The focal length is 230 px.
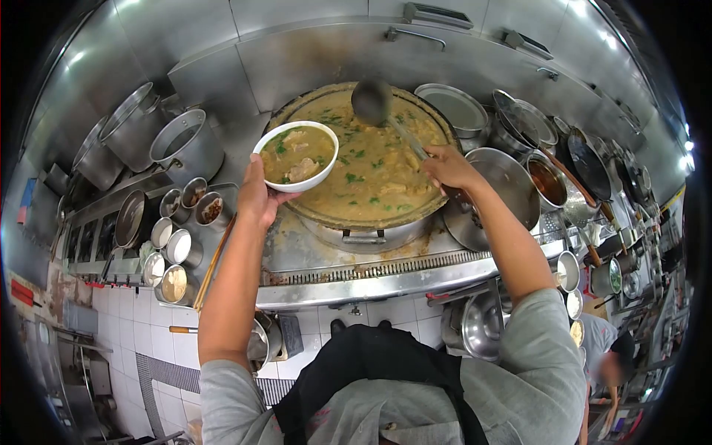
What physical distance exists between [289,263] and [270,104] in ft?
2.415

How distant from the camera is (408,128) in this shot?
0.609 metres

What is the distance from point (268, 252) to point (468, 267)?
63.4cm

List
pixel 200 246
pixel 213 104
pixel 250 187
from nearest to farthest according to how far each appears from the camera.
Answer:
pixel 250 187 < pixel 200 246 < pixel 213 104

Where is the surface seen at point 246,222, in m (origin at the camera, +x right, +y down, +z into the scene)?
(-0.173, -0.008, 0.347)

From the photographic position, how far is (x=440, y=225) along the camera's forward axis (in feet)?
2.443

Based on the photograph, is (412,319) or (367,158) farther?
(412,319)

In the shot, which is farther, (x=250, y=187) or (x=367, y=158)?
(x=367, y=158)

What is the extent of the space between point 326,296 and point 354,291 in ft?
0.259

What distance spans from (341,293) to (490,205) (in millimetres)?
438

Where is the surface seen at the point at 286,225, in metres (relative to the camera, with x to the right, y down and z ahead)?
(-0.219, -0.009, 0.749)

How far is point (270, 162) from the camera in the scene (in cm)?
41.1

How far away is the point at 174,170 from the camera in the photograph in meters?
0.618

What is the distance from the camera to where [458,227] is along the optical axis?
2.366 ft

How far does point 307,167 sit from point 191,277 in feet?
1.728

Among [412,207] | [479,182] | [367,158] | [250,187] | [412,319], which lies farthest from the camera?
[412,319]

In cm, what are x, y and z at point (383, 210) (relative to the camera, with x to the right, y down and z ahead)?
(7.2, -4.0, 50.5)

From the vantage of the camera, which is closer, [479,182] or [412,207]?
[479,182]

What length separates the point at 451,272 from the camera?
0.613m

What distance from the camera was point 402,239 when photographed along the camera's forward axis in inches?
27.92

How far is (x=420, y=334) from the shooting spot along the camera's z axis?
121.2cm

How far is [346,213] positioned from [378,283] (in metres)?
0.234

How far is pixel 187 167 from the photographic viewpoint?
63.7 centimetres
